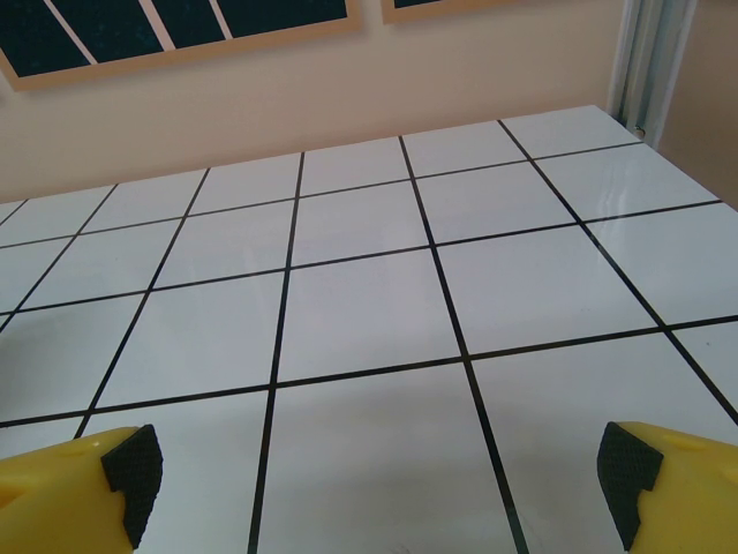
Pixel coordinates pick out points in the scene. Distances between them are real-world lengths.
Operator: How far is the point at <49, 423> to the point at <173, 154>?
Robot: 31.3 cm
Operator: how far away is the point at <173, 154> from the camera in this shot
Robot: Roughly 47.0 cm from the viewpoint.
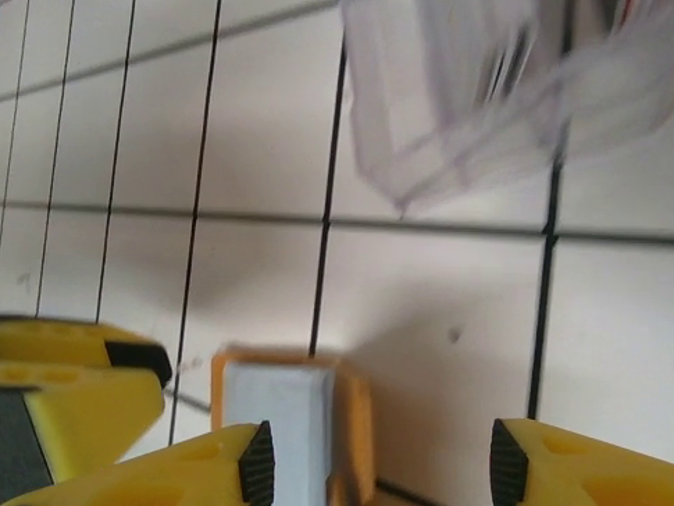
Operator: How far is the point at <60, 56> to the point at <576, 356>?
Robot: 45.5 cm
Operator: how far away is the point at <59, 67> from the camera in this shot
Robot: Roughly 45.3 cm from the viewpoint.
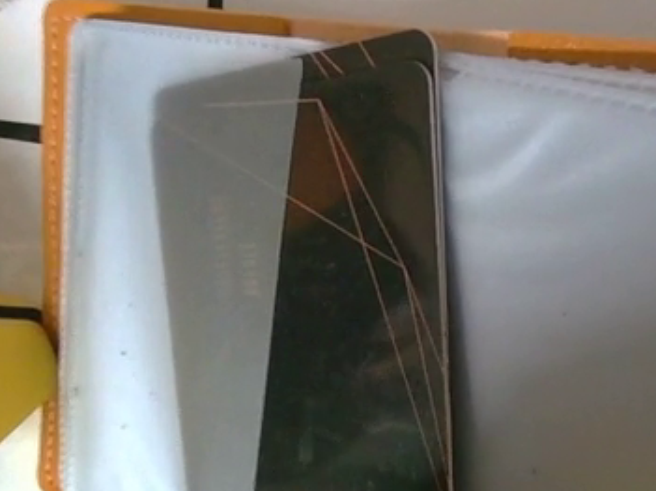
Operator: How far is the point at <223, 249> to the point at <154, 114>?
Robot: 2.6 cm
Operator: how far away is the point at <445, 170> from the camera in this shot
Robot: Roughly 8.3 cm from the viewpoint.
